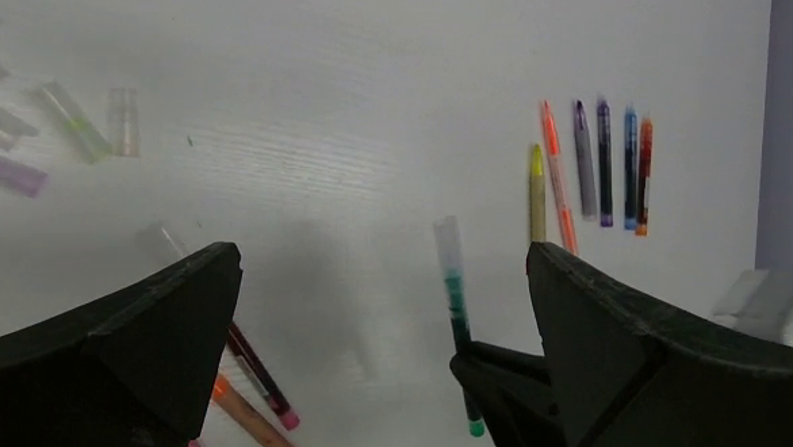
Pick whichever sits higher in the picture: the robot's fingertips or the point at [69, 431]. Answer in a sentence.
The robot's fingertips are higher in the picture.
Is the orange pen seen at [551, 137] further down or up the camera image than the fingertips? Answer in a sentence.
In the camera image, the orange pen seen at [551, 137] appears further up.
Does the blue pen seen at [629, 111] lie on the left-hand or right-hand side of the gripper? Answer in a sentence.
For the blue pen seen at [629, 111], it's right.
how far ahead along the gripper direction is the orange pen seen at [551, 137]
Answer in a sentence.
That'd be 22.6 centimeters.
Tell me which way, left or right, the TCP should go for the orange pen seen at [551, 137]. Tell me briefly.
Right, judging by the image.
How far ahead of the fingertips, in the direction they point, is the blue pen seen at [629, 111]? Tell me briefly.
Estimated 29.5 centimeters.
